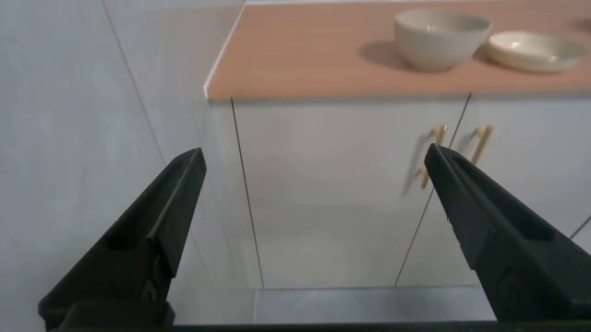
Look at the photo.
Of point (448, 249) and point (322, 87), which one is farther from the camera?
point (448, 249)
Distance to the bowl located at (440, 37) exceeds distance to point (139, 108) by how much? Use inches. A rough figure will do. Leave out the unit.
7
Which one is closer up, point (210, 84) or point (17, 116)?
point (17, 116)
